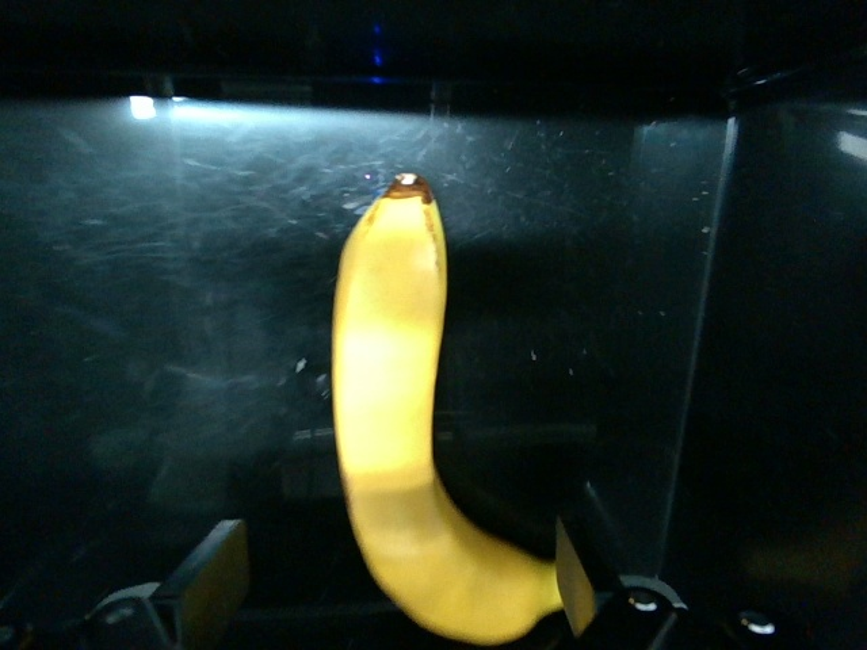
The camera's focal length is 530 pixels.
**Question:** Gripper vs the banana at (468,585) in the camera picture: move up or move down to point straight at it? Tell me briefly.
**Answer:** Shift down, then it points at the banana at (468,585).

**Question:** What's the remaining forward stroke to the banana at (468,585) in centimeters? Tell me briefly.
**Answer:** It's 3.0 centimeters.

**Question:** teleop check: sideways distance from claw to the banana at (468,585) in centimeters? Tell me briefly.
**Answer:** About 2.2 centimeters to the right.

